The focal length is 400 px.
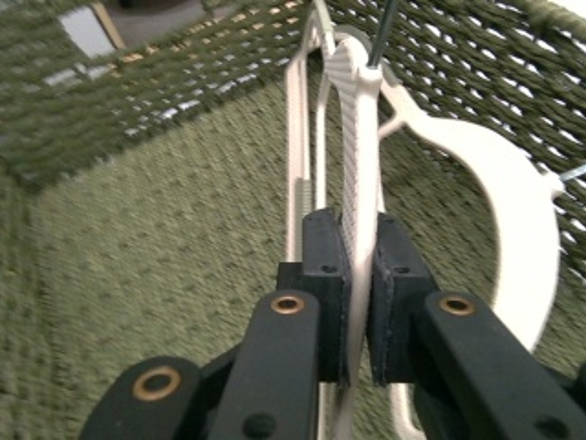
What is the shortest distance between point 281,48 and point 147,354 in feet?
0.790

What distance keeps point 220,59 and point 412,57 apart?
14.1 centimetres

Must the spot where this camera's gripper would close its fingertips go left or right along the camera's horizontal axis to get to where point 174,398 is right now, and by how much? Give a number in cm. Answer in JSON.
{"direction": "left", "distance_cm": 2.9}

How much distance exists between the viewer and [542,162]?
7.19 inches

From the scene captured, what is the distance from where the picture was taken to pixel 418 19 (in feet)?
0.692

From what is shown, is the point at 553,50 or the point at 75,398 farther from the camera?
the point at 75,398

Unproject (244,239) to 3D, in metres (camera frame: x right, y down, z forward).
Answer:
(-0.029, 0.012, 0.245)

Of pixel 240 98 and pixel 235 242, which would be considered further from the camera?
pixel 240 98

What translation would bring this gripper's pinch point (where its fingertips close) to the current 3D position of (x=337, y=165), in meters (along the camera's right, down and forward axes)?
(0.017, -0.043, 0.150)

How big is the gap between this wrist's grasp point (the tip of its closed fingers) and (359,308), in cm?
2.9

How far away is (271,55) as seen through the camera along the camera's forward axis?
1.031 feet

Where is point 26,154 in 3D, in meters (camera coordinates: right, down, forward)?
(-0.182, -0.044, 0.276)

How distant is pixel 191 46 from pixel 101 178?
0.371ft

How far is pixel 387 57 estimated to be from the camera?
0.257m

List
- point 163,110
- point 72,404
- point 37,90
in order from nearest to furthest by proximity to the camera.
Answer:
point 72,404, point 37,90, point 163,110

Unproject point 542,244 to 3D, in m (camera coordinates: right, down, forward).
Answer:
(0.059, 0.006, 0.091)

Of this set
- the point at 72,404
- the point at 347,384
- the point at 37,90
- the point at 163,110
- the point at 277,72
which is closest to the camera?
the point at 347,384

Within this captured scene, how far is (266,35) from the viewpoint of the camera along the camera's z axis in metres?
0.300

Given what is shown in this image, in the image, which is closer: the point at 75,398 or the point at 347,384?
the point at 347,384

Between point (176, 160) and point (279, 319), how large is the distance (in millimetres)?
242

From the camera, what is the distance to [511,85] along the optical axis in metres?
0.176

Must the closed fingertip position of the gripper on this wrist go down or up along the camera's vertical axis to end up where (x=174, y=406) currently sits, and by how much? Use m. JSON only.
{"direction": "down", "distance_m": 0.017}

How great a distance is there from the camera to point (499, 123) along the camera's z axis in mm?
195

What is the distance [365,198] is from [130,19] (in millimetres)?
1866

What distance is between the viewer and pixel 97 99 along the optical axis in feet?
0.894

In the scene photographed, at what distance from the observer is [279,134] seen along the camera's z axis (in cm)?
28.8

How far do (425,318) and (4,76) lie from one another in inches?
10.85
